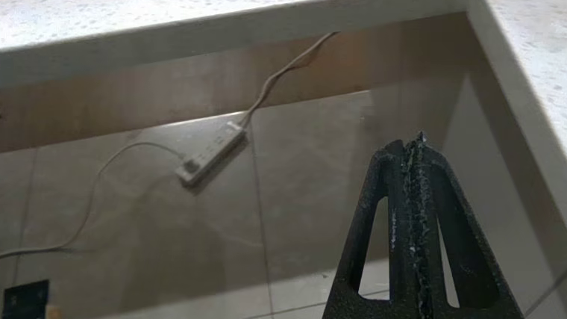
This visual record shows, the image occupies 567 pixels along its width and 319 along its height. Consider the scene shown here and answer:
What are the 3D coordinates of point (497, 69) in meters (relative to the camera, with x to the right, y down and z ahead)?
(0.169, -0.072, 0.366)

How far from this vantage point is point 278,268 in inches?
44.88

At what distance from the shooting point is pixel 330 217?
3.895 ft

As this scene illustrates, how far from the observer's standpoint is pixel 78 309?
1165mm

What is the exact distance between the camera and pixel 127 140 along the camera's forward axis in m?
1.409

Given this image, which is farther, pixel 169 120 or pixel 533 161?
pixel 169 120

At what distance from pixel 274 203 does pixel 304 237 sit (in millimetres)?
124

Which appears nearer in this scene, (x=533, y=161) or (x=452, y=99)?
(x=533, y=161)

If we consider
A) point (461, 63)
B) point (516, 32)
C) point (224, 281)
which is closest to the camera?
point (516, 32)

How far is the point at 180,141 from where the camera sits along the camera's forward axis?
138.0 cm

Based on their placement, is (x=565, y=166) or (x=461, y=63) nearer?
(x=565, y=166)

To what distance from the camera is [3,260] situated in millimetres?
1270

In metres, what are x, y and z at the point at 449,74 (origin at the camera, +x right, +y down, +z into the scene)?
(0.199, -0.103, 0.564)

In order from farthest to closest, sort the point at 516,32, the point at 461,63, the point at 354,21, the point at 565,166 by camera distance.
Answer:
the point at 461,63
the point at 354,21
the point at 516,32
the point at 565,166

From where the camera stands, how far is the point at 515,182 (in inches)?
16.39

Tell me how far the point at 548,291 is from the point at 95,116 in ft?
4.427

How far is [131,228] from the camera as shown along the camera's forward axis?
1255 millimetres

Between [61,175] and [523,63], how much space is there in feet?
4.261

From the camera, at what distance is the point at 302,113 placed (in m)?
1.373

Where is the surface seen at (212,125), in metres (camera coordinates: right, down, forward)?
(-0.190, -0.094, 1.397)

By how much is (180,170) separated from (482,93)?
0.955m

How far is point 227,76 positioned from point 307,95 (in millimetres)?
252

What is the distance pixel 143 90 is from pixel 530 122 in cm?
132.6
